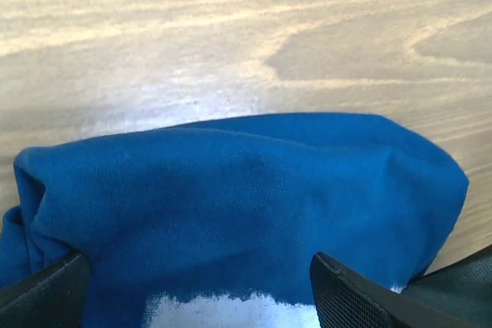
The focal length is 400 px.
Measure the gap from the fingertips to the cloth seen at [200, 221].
16 millimetres
